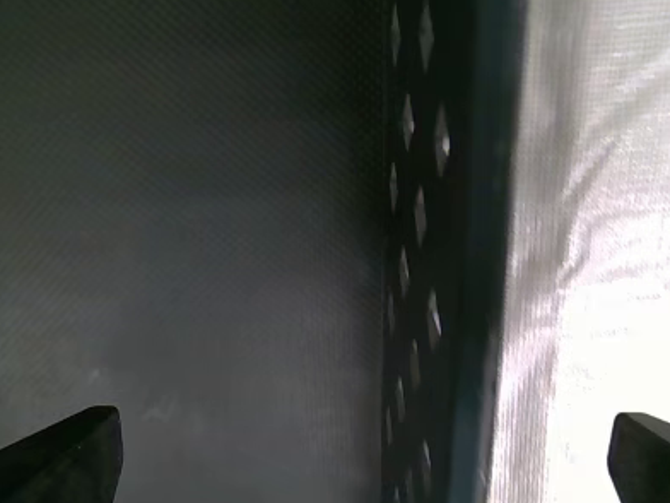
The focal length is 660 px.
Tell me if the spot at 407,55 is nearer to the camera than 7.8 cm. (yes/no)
No
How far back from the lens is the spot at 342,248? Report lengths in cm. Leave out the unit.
13.1
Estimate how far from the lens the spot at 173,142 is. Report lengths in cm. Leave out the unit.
12.4
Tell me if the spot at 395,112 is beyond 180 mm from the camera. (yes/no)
No
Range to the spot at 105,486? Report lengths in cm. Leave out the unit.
9.5
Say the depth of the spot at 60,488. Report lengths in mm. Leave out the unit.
81
